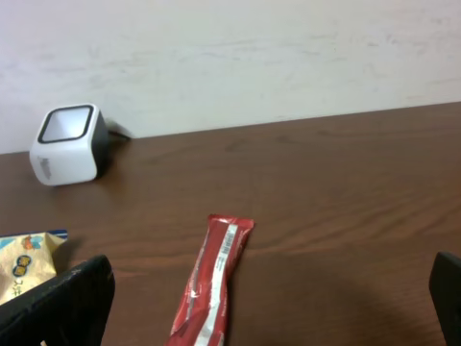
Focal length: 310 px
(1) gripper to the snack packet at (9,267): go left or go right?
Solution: Left.
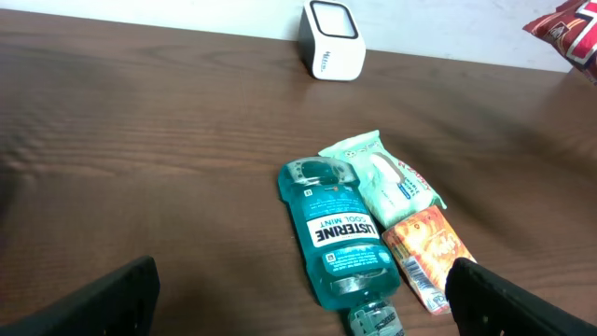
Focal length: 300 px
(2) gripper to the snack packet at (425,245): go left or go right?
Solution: Right.
